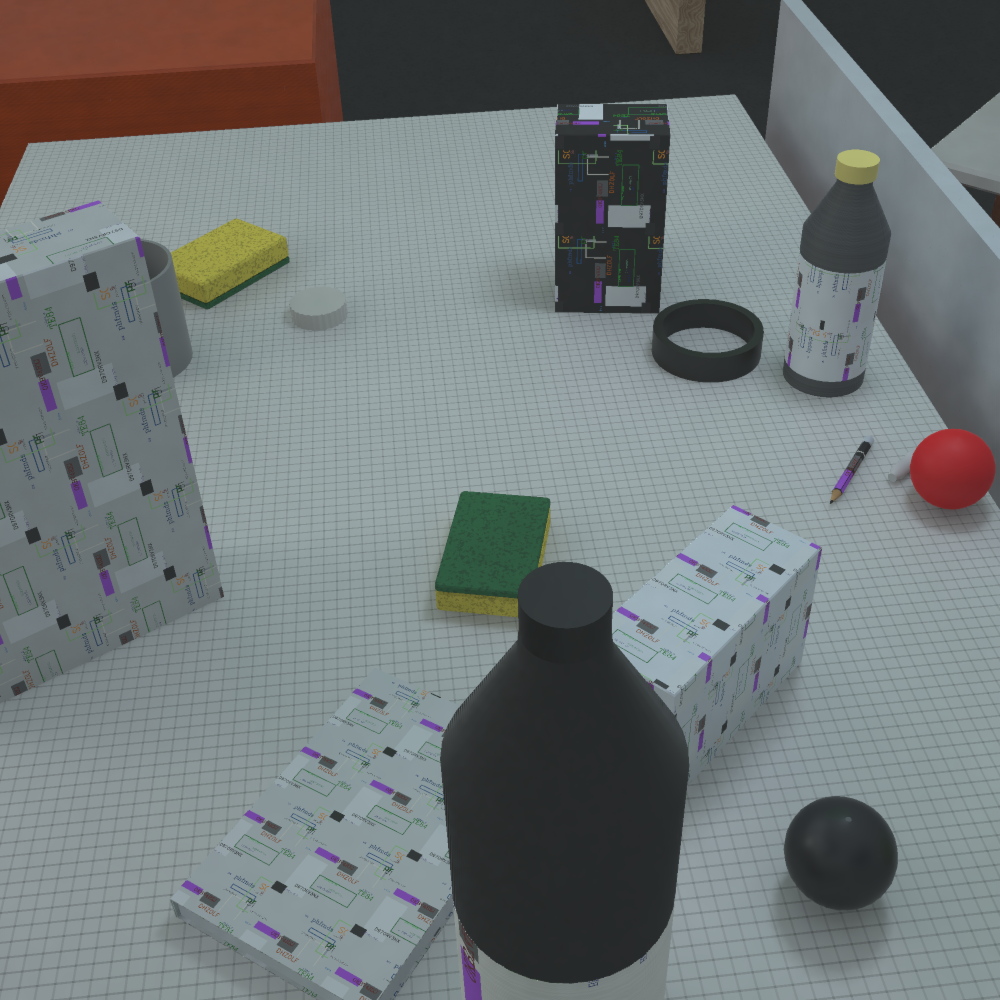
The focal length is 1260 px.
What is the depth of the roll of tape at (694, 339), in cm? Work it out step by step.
Actual size ≈ 8.8 cm
Edges: (652, 336), (761, 344)
Size in pixels = √((761 − 652)² + (344 − 336)²) = 109 px
Distance from the camera = focal length × actual size ÷ size in pixels = 1260 × 8.8 ÷ 109 = 101.7 cm
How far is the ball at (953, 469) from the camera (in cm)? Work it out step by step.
Actual size ≈ 5.5 cm
Edges: (953, 429), (953, 508)
Size in pixels = 508 − 429 = 79 px
Distance from the camera = focal length × actual size ÷ size in pixels = 1260 × 5.5 ÷ 79 = 87.7 cm
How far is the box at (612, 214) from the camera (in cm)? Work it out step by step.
Actual size ≈ 17.5 cm
Edges: (612, 104), (612, 312)
Size in pixels = 312 − 104 = 208 px
Distance from the camera = focal length × actual size ÷ size in pixels = 1260 × 17.5 ÷ 208 = 106.0 cm
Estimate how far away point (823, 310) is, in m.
0.96
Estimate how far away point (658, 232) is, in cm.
105.6
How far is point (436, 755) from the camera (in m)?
0.72
